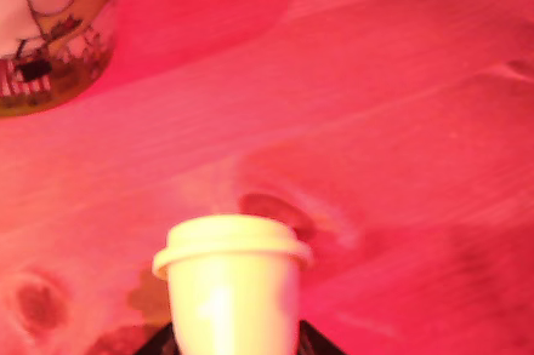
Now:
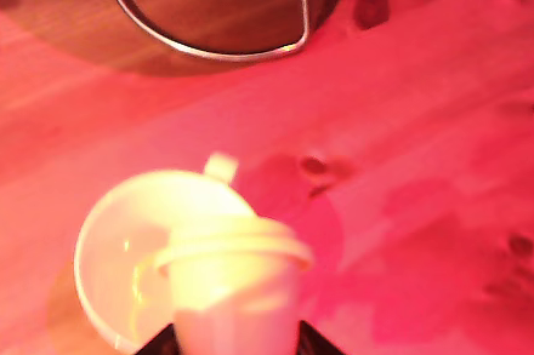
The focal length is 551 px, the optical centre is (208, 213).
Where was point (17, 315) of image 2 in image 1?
out of view
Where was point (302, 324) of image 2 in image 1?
on the gripper
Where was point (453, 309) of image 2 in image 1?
[461, 84]
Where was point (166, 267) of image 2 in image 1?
moved
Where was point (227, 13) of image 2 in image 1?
out of view
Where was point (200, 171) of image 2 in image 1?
out of view
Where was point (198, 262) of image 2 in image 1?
moved
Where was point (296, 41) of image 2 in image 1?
out of view
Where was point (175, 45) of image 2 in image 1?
out of view
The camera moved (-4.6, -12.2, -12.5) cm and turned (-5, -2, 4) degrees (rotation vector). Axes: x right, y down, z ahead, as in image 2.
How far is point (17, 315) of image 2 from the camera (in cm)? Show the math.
In image 1: out of view, so can't triangulate
Depth ≈ 29.6 cm
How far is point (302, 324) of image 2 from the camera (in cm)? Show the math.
In image 1: it moves with the camera, so can't triangulate
Depth ≈ 12.9 cm
